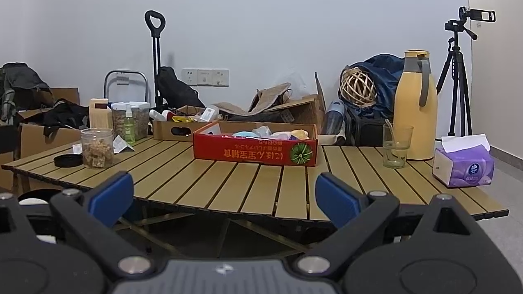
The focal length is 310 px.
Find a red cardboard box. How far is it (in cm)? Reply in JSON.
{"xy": [209, 145], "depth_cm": 79.6}
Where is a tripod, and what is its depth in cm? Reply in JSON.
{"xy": [454, 61], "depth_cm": 107.6}
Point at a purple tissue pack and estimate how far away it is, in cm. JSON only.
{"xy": [470, 167], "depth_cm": 49.4}
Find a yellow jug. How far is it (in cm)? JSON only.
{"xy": [415, 100], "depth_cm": 72.4}
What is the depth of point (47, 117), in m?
1.203
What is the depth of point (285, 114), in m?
1.172
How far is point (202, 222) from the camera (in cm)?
57.7
